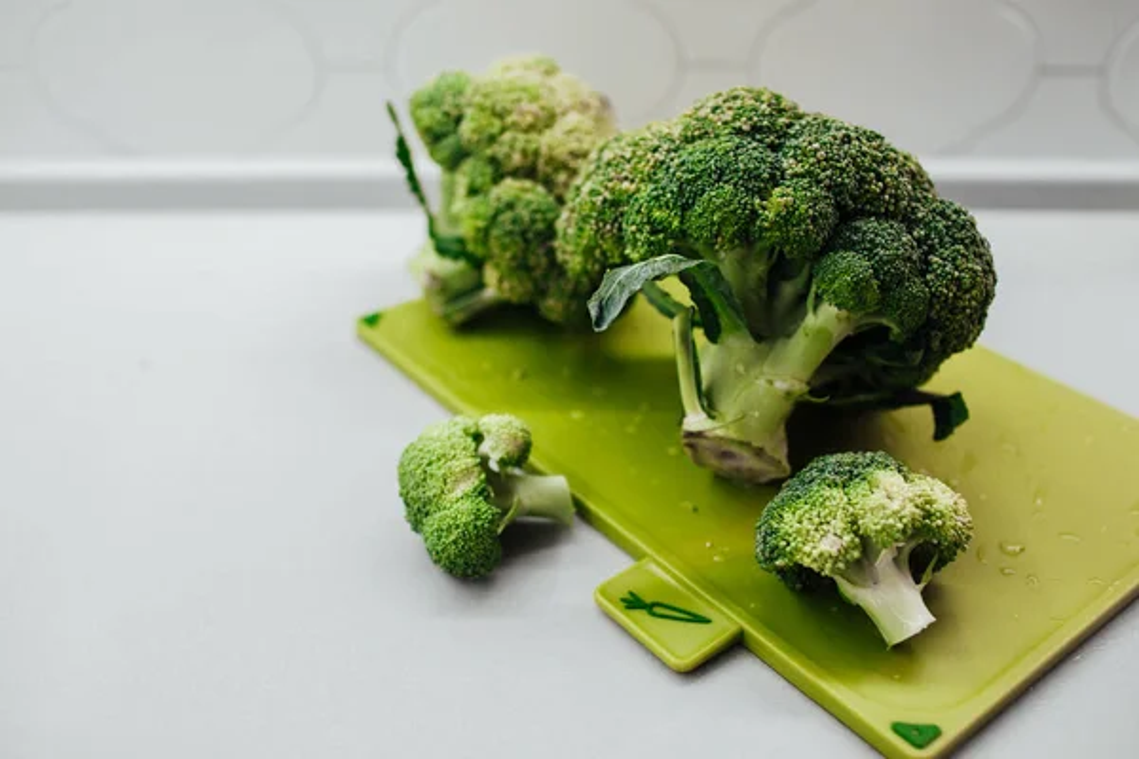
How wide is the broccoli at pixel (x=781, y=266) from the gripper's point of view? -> 14.6 cm
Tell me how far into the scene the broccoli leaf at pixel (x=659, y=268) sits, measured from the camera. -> 60.5 cm
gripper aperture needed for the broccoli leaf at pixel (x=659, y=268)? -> 2.0 cm
